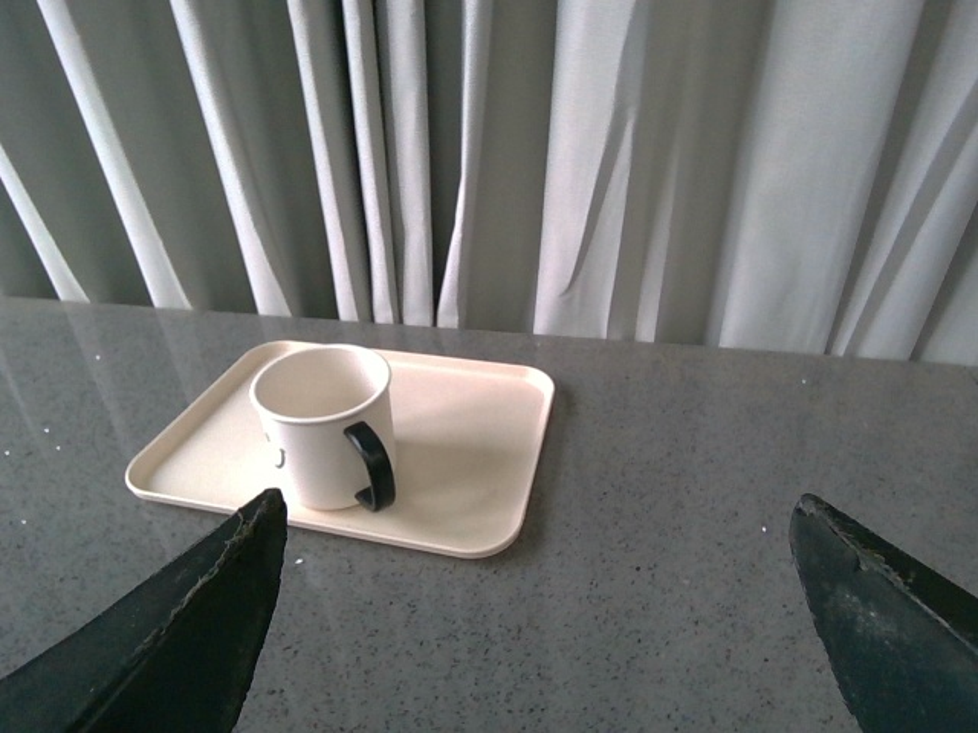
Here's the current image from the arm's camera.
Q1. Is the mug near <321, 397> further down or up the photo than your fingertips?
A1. Up

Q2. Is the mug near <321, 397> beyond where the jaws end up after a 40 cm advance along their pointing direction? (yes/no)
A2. No

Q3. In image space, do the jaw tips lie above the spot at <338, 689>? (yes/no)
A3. Yes

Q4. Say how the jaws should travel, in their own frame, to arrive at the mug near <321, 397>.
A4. Left 14 cm, down 18 cm and forward 31 cm

